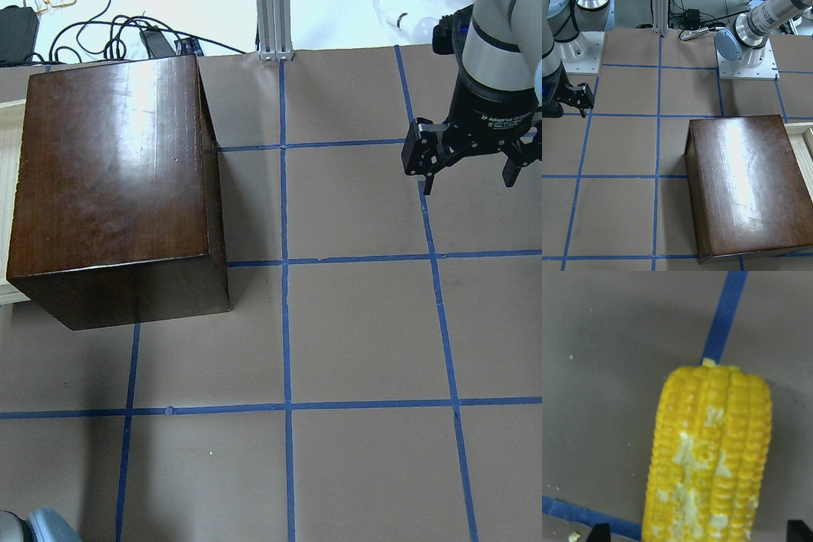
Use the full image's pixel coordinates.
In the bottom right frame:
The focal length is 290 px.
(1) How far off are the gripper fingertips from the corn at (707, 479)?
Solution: 59 mm
